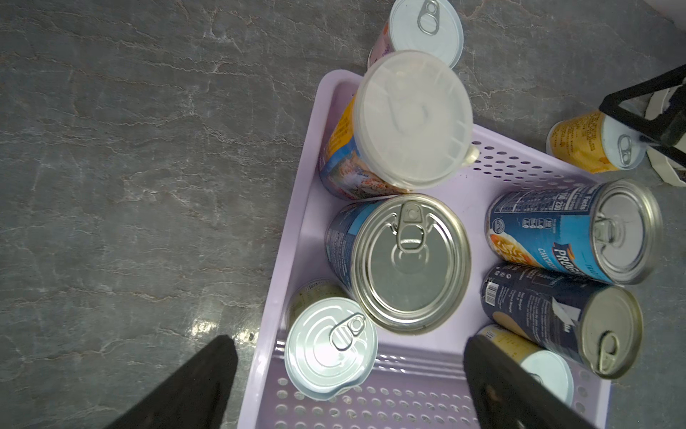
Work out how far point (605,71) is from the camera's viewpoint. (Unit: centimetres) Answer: The depth is 36.2 centimetres.
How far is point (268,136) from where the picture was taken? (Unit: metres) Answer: 0.243 metres, roughly.
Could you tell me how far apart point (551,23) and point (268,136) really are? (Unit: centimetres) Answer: The distance is about 41.8 centimetres.
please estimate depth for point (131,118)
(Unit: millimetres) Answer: Maybe 215 millimetres.
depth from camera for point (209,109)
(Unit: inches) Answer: Close to 9.1 inches.
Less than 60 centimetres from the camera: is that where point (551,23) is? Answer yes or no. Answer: yes
